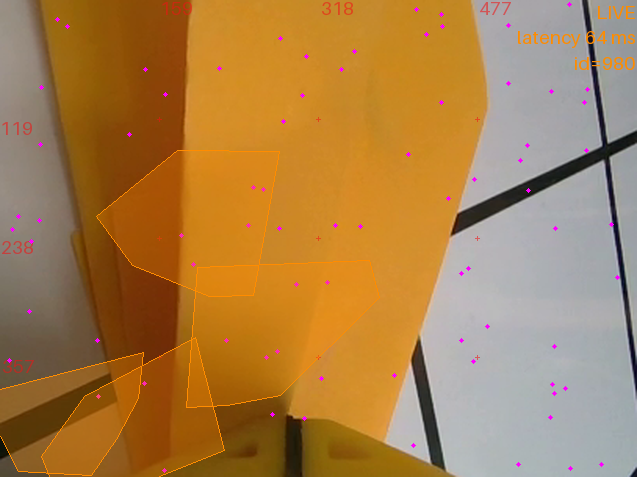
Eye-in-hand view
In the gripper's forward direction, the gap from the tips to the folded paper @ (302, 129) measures 1.9 cm.
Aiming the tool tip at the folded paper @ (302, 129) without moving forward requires 0.1 cm to the right and 4.5 cm up.
